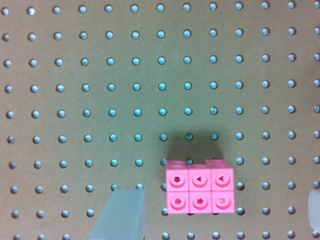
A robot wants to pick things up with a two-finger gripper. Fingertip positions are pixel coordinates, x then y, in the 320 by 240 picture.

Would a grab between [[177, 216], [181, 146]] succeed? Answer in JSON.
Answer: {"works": true}

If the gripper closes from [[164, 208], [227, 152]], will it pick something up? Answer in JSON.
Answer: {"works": true}

